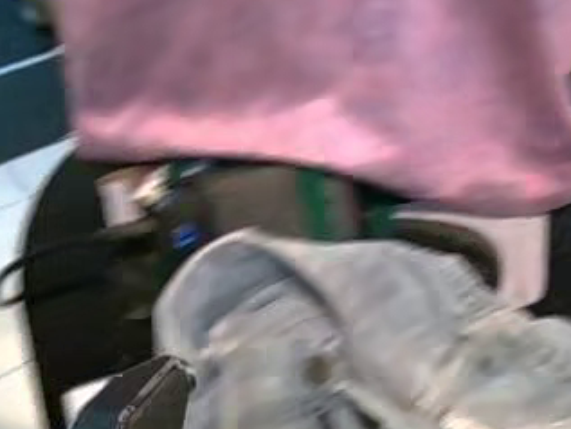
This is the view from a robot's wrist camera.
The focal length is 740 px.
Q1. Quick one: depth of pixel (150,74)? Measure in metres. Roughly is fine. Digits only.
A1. 0.49

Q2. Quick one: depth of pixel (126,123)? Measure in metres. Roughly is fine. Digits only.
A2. 0.51

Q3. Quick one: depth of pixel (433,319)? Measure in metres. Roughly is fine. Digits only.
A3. 0.38

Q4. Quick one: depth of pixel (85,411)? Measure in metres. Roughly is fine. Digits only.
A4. 0.09

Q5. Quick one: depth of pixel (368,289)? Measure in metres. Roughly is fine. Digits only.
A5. 0.40

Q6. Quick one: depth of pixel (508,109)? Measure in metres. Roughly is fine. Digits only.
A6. 0.42

